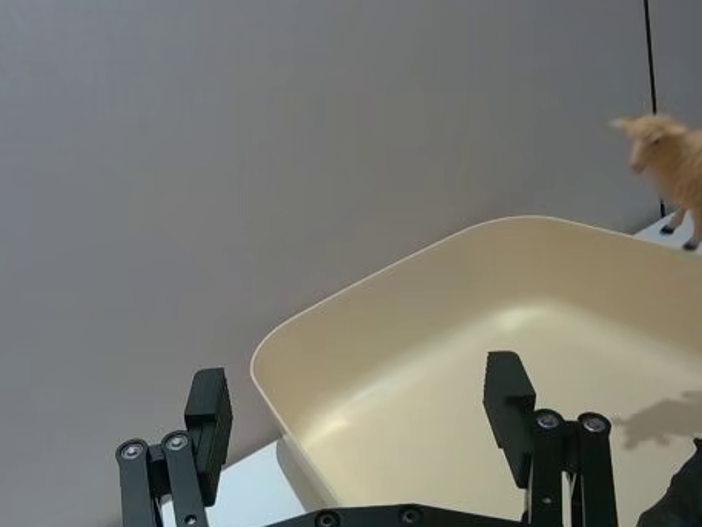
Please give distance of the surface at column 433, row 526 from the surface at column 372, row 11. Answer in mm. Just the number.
331
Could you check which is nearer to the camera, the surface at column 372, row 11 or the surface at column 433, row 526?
surface at column 433, row 526
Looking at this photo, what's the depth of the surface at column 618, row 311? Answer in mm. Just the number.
411
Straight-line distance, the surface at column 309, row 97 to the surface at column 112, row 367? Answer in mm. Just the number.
199
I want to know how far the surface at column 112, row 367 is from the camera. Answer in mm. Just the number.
347
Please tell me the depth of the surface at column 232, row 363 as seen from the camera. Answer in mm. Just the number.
388
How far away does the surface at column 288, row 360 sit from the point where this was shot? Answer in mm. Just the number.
383
